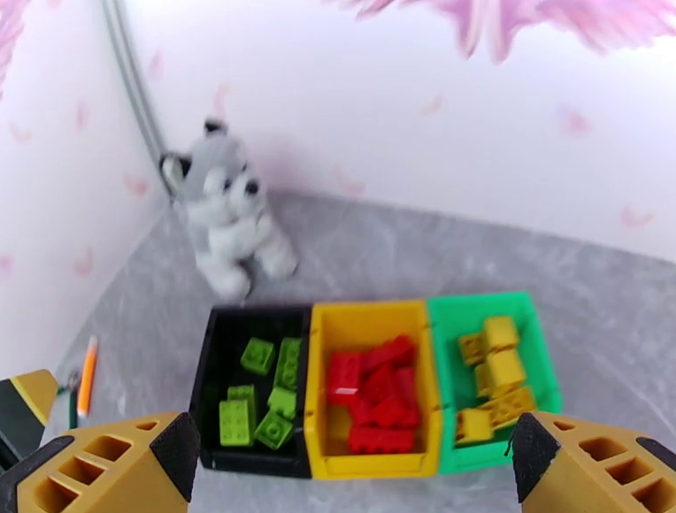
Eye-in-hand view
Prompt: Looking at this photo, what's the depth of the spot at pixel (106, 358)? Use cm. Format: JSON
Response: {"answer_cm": 46.3}

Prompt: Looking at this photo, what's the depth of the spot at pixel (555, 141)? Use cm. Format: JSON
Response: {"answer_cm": 42.8}

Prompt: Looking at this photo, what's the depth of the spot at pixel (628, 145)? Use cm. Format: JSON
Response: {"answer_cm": 37.5}

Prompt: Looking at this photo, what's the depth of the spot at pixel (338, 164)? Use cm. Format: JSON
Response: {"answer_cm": 59.8}

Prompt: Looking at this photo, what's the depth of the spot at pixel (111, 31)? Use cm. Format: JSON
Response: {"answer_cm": 48.6}

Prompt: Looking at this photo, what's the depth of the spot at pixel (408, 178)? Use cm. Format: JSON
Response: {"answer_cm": 56.9}

